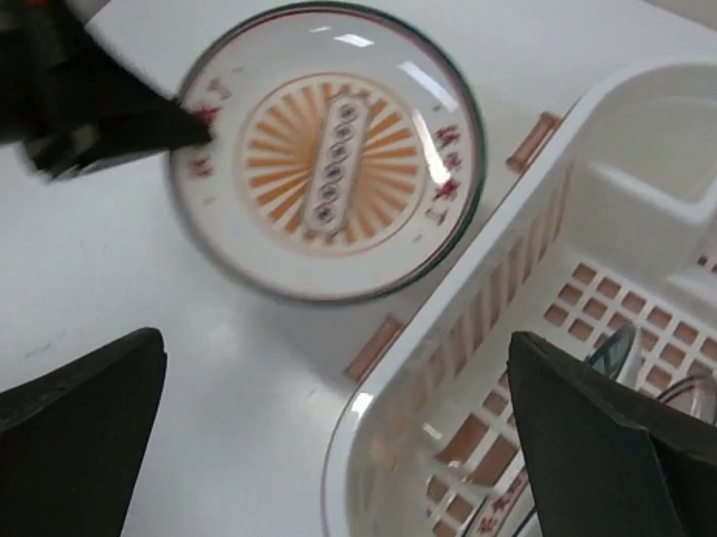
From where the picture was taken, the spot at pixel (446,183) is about 39.4 cm away.
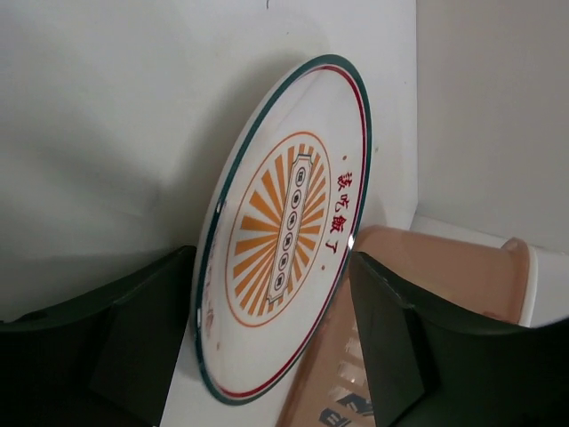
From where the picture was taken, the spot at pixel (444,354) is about 6.2 cm away.
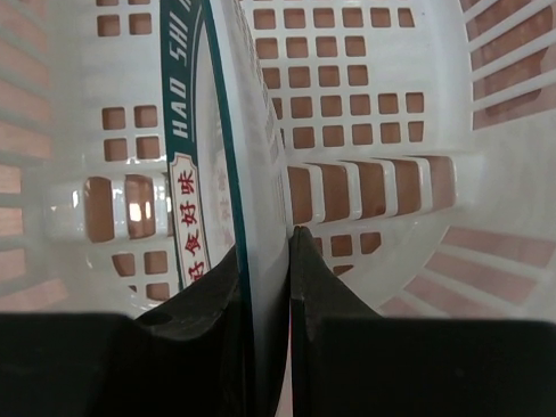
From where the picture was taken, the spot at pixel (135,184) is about 28.3 cm away.
